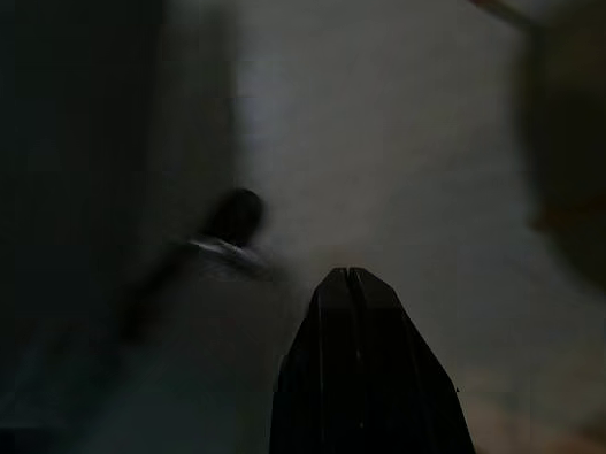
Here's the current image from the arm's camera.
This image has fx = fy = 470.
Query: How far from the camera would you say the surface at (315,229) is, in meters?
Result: 0.679 meters.
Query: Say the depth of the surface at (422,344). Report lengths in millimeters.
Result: 82 millimeters.
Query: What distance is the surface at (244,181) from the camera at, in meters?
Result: 0.664 meters.
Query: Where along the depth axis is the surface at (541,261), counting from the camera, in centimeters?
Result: 78.8 centimeters.
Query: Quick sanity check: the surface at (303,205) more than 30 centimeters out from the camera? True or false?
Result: True.
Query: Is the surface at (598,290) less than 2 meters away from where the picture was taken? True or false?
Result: True.
